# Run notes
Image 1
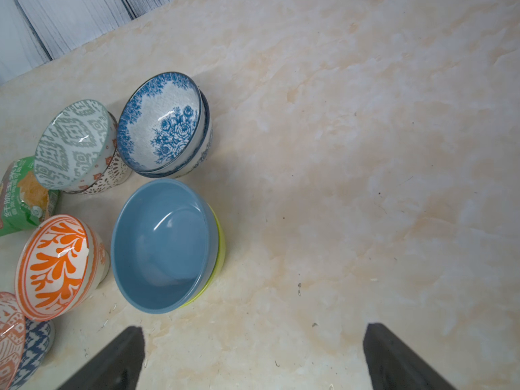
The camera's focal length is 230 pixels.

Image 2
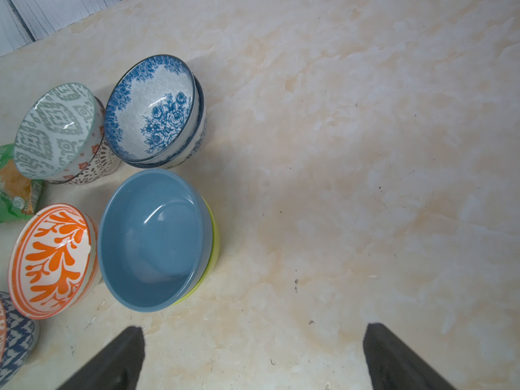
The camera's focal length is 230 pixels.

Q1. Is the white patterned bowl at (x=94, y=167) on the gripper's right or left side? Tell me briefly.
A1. Hmm, left.

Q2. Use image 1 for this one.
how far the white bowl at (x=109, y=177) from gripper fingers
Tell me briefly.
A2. Around 277 millimetres to the white bowl at (x=109, y=177).

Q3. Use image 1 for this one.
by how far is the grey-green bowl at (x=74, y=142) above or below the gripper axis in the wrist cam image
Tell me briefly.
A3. 7 millimetres up.

